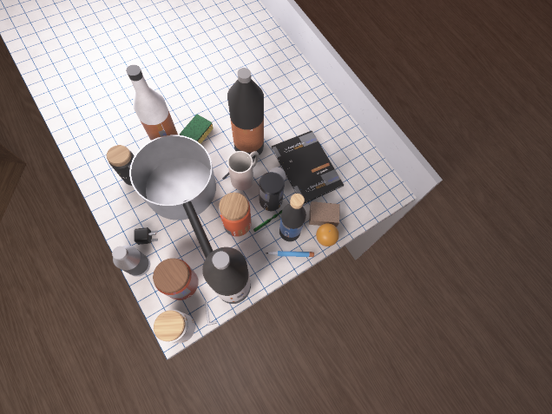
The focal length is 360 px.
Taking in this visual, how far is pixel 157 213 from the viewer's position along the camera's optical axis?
38.93 inches

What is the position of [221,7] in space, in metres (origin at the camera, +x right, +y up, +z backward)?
(-0.189, 0.706, -1.295)

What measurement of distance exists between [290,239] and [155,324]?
383 mm

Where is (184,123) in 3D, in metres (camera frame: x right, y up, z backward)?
(-0.275, 0.252, -1.115)

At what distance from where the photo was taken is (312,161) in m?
1.072

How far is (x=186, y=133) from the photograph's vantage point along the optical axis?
1066mm

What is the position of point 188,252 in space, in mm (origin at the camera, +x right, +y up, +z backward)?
(-229, -120, -971)

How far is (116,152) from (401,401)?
5.022ft

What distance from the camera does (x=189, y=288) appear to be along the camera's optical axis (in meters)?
0.864

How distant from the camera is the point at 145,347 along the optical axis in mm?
1621

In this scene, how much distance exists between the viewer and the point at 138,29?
123.9cm

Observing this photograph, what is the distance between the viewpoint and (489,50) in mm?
2354

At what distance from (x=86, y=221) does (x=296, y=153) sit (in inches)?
49.26

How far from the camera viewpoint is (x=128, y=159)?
928mm

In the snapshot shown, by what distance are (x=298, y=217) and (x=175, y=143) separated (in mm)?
410

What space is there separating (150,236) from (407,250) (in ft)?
4.370

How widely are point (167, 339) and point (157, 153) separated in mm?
497

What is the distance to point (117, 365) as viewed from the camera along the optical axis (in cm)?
159.2
